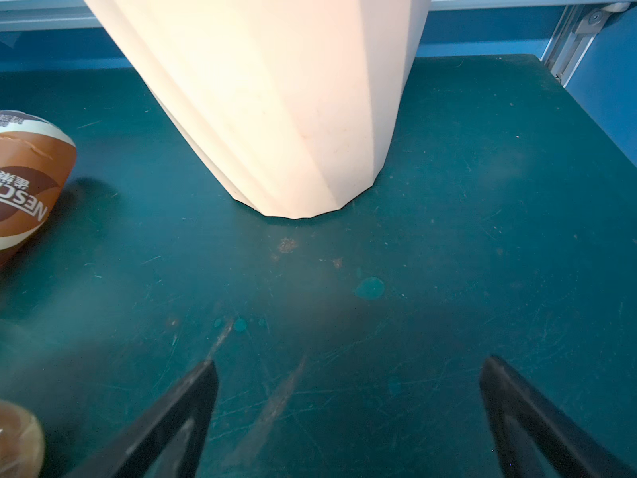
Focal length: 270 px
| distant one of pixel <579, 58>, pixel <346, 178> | pixel <579, 58> |
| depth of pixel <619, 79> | 10.5 inches |
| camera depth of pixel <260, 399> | 6.0 inches |
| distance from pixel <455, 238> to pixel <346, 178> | 3.6 inches |
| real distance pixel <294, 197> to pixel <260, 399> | 4.5 inches |
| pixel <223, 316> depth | 7.1 inches |
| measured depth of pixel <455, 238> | 7.5 inches |
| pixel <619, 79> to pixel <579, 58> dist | 2.8 inches |
